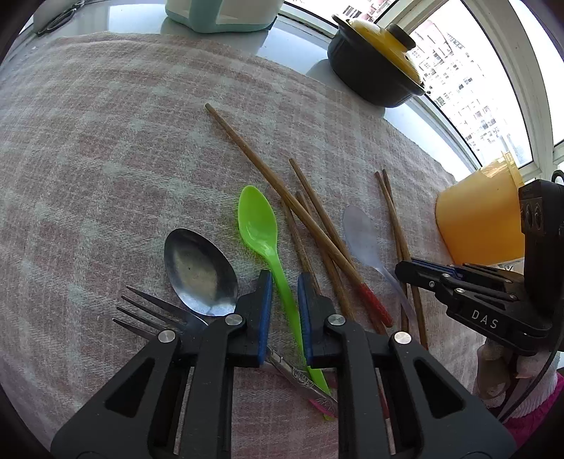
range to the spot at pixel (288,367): 0.11 meters
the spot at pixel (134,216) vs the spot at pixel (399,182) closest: the spot at pixel (134,216)
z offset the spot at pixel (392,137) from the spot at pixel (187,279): 0.15 meters
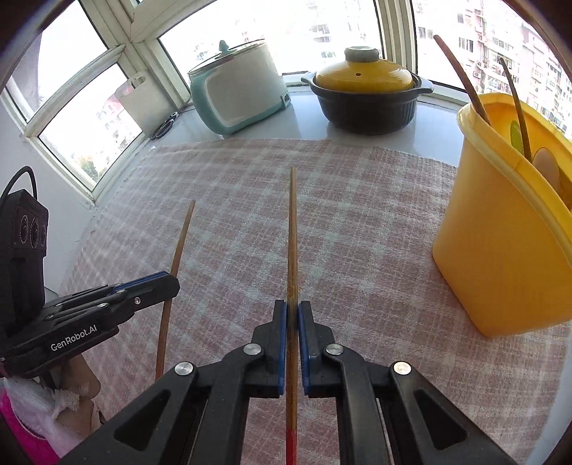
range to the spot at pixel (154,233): 0.30 meters
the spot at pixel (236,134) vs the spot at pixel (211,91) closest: the spot at pixel (211,91)
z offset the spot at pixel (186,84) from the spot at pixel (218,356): 0.35 meters
